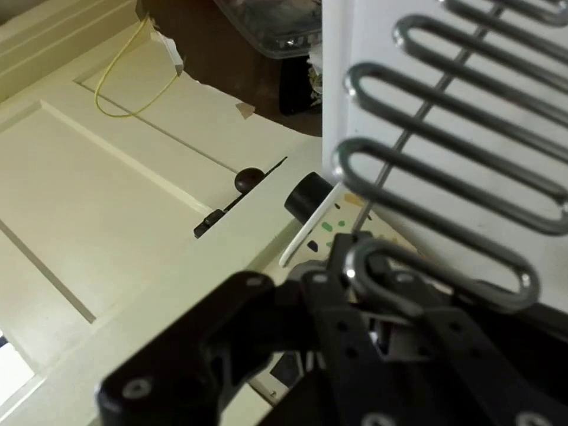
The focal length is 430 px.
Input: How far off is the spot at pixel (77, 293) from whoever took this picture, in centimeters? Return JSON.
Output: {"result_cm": 72.3}
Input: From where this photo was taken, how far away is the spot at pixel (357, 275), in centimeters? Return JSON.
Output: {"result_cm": 13.3}
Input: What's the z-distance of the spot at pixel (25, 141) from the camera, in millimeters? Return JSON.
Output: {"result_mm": 1025}
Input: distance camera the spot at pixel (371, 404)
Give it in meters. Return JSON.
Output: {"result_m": 0.072}
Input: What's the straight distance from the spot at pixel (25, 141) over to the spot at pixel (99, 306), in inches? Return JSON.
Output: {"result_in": 22.1}
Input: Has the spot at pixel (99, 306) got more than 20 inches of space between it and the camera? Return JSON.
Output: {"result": true}
